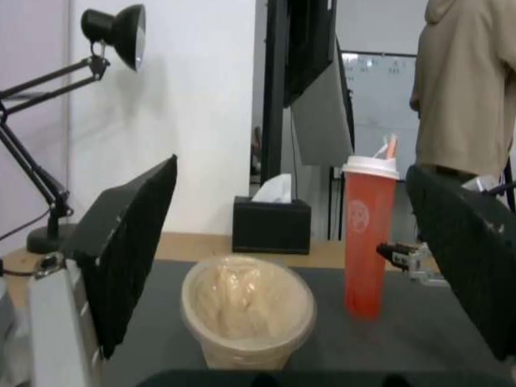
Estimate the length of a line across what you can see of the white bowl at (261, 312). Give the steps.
Physical size ≈ 14.1 cm
Opposite edges: (181, 311), (315, 313)
Apparent size = √((315 − 181)² + (313 − 311)²) = 134 px
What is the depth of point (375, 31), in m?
2.922
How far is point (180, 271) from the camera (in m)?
0.592
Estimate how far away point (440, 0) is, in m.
1.287
